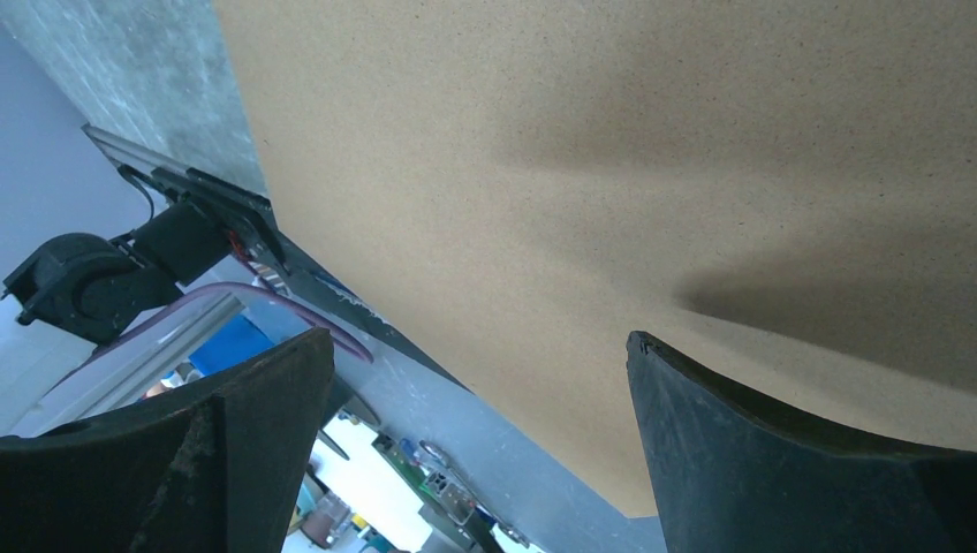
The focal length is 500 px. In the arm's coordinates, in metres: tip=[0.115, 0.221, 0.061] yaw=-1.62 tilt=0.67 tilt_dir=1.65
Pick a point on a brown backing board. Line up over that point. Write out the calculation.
Brown backing board: at (568, 173)
Spot straight below the gripper: (565, 241)
Offset right in the image: about -0.002 m
Offset up in the image: about 0.029 m
Image right, in the arm's axes = (cos(yaw), sin(yaw)) = (cos(-1.62), sin(-1.62)) = (-0.049, -0.999)
Image up, in the arm's axes = (-sin(yaw), cos(yaw)) = (0.999, -0.049)
Move = offset right * image right + offset up * image up = -0.002 * (-0.049, -0.999) + 0.029 * (0.999, -0.049) = (0.029, 0.001) m
Target = tip + move = (0.115, 0.221) + (0.029, 0.001) = (0.144, 0.222) m
Length of the move = sqrt(0.029^2 + 0.001^2) = 0.029 m
Lined up already (within 0.02 m)? 0.029 >= 0.02, so no
